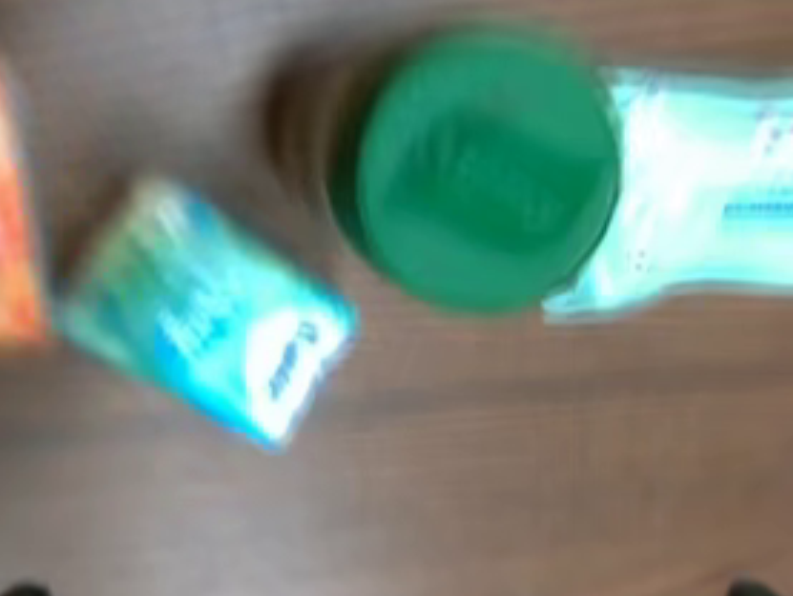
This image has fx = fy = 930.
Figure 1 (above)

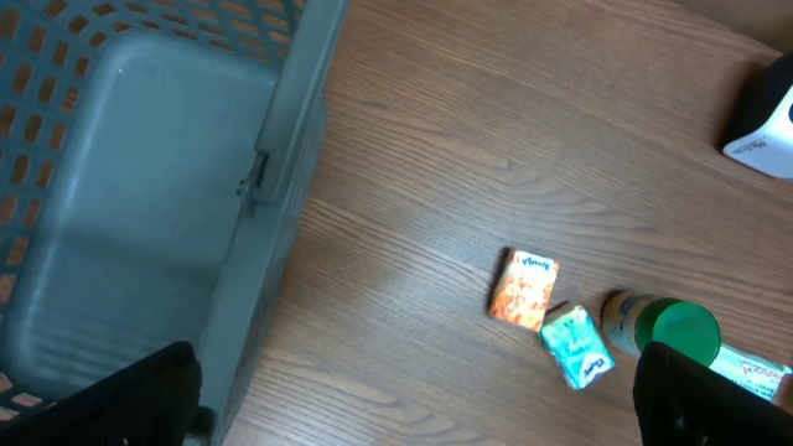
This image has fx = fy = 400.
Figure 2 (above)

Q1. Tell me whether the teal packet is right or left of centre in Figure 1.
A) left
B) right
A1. A) left

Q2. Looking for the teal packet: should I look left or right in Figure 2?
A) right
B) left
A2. A) right

